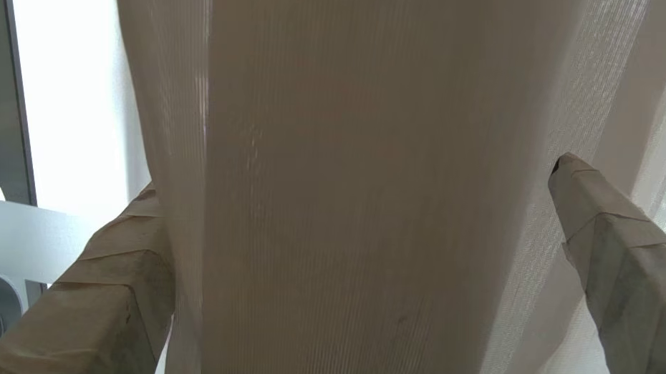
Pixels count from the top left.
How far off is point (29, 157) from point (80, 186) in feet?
0.9

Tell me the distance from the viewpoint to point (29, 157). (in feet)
4.7

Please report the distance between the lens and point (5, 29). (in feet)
4.2

